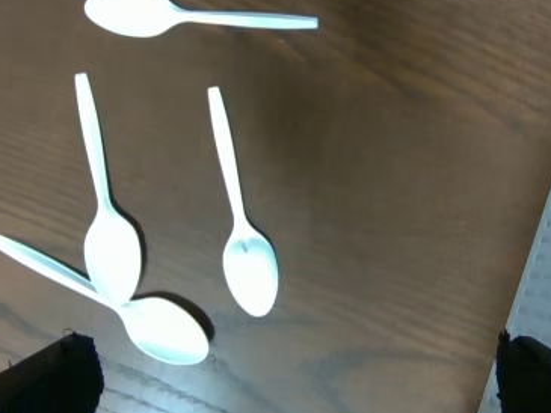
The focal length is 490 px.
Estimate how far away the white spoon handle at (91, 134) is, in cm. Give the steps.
True span ≈ 9.8 cm
Edge pixels: (80, 75), (106, 205)
Span in the image = √((106 − 80)² + (205 − 75)²) = 133 px
Depth = focal length × true span ÷ span in the image = 490 × 9.8 ÷ 133 = 36.1 cm
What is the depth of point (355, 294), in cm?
35.7
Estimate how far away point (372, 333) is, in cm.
35.5
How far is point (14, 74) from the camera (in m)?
0.353
